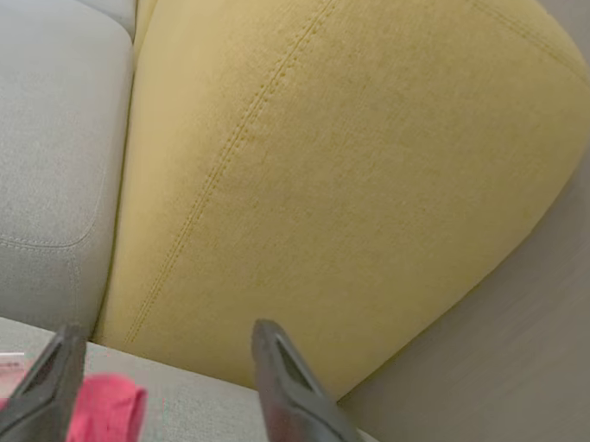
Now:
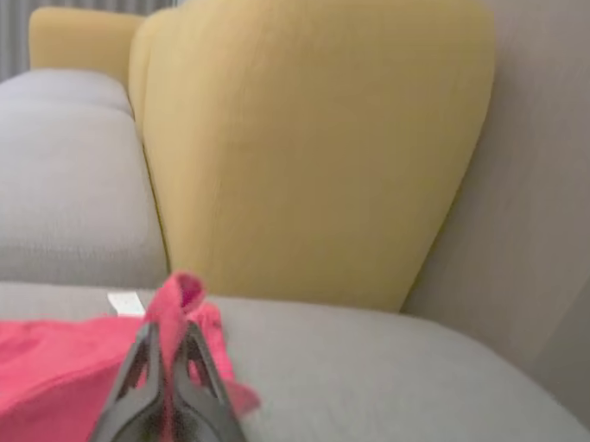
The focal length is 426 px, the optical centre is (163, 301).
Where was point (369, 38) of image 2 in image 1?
[446, 94]
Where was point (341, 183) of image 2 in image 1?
[339, 260]
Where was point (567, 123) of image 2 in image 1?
out of view
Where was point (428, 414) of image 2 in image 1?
out of view
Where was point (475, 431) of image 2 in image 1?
out of view
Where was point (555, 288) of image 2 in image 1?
out of view
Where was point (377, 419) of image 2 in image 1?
out of view
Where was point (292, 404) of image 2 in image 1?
out of view
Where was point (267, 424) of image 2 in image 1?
out of view
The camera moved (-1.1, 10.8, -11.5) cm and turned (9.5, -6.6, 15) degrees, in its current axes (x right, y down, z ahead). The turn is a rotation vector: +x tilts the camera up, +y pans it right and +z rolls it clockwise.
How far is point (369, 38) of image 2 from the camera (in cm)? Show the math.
In image 1: (446, 94)
Lens distortion: too large to triangulate
Estimated depth ≈ 39.2 cm
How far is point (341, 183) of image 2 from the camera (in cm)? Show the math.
In image 1: (339, 260)
Lens distortion: small
Without the rotation = (339, 260) rotated by (-9.5, 6.6, -15) degrees = (388, 277)
Parallax in y = 277 - 183 = 94 px
Pixels from centre = 277 - 301 = -24 px
Depth = (focal length × move down - pixels from centre × move ahead) / parallax = (426 × 10.8 - (-24) × (-11.5)) / 94 = (4600.8 - 276) / 94 = 4324.8 / 94 = 46.0 cm
